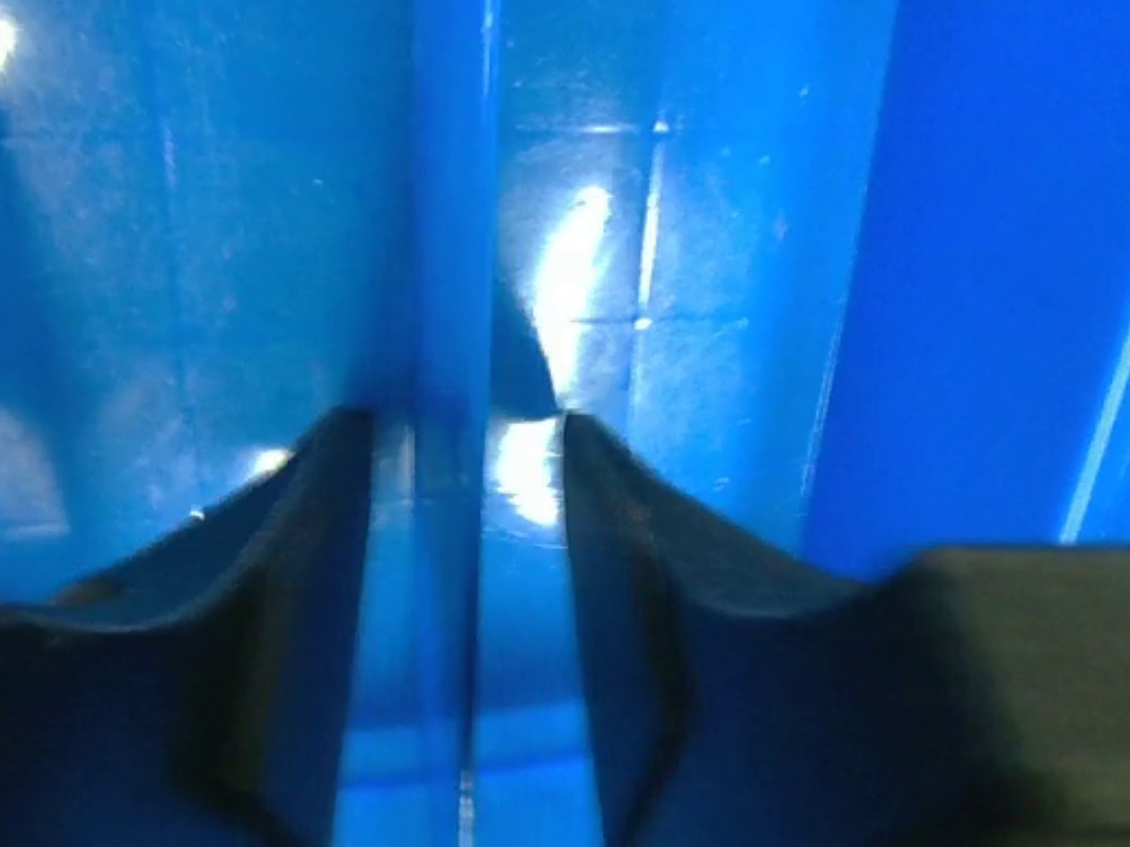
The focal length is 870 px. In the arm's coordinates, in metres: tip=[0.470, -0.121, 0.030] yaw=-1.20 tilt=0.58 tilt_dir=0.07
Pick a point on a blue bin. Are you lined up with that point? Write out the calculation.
Blue bin: at (736, 128)
Spot straight below the gripper: (454, 409)
Gap right in the picture: about 0.049 m
Gap up in the picture: about 0.050 m
Picture right, in the arm's axes = (cos(yaw), sin(yaw)) = (cos(-1.20), sin(-1.20)) = (0.362, -0.932)
Picture up, in the arm's axes = (-sin(yaw), cos(yaw)) = (0.932, 0.362)
Move = gap right * picture right + gap up * picture up = 0.049 * (0.362, -0.932) + 0.050 * (0.932, 0.362) = (0.064, -0.028) m
Goal = tip + move = (0.470, -0.121) + (0.064, -0.028) = (0.534, -0.149) m
Length of the move = sqrt(0.064^2 + (-0.028)^2) = 0.070 m
Lined up (within 0.02 m)? 0.070 >= 0.02, so no
